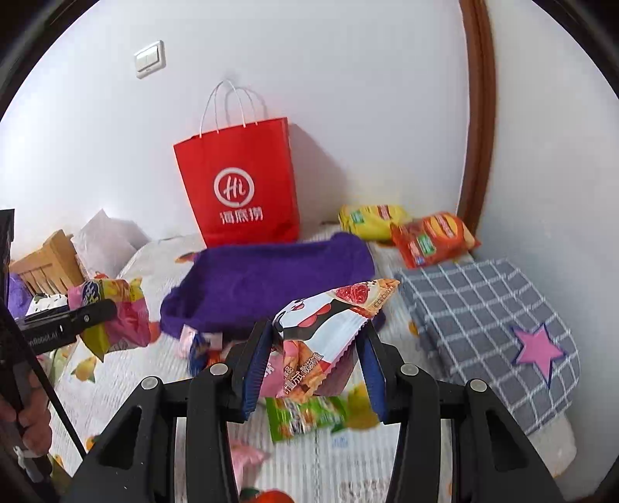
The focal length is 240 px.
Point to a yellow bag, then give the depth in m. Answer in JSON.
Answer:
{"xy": [371, 221], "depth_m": 0.508}

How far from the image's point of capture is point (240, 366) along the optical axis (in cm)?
7.6

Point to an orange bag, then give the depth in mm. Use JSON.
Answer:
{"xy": [433, 238], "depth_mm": 429}

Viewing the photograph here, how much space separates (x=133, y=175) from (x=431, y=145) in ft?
2.651

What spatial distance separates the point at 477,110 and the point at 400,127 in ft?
0.729

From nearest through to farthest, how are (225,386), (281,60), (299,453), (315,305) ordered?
(225,386), (315,305), (299,453), (281,60)

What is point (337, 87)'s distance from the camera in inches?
16.35

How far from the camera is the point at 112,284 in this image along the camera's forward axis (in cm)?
16.6

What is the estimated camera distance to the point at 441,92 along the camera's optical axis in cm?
40.5

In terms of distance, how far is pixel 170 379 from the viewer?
271mm

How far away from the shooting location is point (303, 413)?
0.743 feet

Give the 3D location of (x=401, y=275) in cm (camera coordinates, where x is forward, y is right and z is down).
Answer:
(38.1, 14.5, 2.0)

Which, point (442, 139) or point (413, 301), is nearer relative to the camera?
point (413, 301)

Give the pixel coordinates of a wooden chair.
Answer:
(42,263)

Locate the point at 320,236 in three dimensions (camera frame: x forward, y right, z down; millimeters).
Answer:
(560, 15, -63)

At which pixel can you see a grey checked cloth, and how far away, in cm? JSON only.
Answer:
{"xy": [491, 321], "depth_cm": 28.1}

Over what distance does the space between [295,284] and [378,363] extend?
346mm

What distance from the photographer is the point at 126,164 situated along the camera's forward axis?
1.554 ft

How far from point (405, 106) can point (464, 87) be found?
188 mm

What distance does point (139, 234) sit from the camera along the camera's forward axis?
61.7 cm

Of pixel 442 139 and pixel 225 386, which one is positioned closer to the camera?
pixel 225 386
